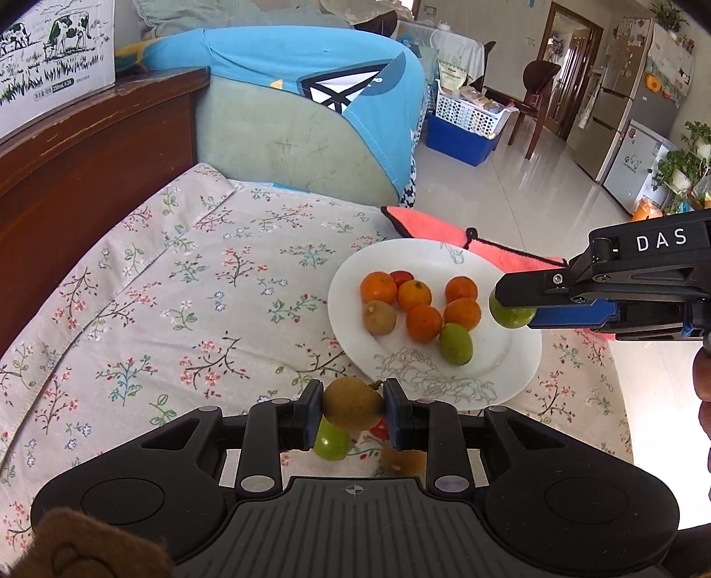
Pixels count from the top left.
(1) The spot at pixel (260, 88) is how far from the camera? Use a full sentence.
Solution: From the lens, the spot at pixel (260, 88) is about 35.5 cm away.
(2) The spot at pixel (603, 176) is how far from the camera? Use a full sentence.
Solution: From the lens, the spot at pixel (603, 176) is about 218.3 cm away.
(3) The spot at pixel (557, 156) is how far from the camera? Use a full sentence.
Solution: From the lens, the spot at pixel (557, 156) is about 253.0 cm away.
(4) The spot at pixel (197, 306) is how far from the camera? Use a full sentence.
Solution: From the lens, the spot at pixel (197, 306) is about 26.9 cm away.
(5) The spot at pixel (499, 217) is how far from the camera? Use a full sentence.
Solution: From the lens, the spot at pixel (499, 217) is about 122.0 cm away.
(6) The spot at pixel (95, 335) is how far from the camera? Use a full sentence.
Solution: From the lens, the spot at pixel (95, 335) is about 23.0 cm away.
